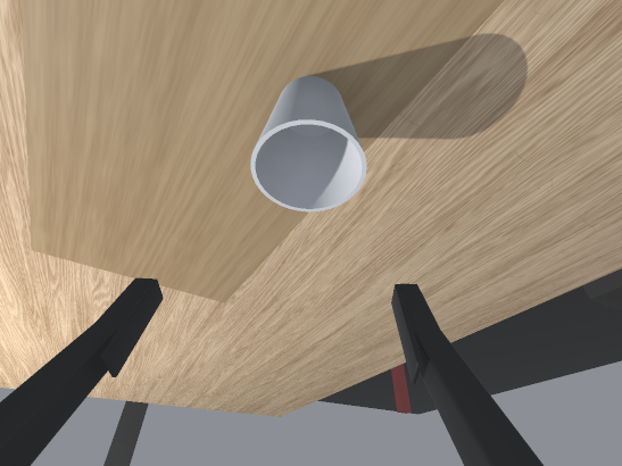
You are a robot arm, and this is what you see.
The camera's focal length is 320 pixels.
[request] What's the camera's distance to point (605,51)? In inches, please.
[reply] approximately 8.8 in
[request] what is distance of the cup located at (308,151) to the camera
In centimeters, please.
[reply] approximately 26.7 cm
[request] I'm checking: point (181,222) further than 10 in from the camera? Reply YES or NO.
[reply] YES
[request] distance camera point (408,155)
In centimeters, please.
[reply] approximately 29.4 cm
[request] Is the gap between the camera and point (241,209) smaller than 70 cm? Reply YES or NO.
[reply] YES
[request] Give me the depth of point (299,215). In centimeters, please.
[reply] approximately 35.8 cm
